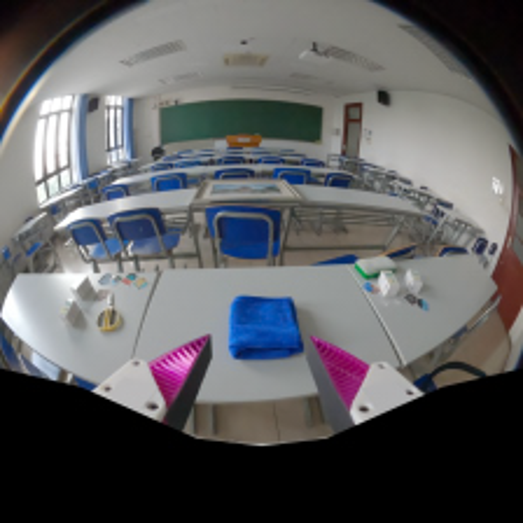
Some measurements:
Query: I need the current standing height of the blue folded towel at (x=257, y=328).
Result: approx. 5 cm
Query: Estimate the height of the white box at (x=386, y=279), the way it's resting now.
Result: approx. 5 cm
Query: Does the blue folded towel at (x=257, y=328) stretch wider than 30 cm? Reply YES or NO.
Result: NO
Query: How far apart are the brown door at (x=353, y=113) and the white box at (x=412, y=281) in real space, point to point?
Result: approx. 711 cm
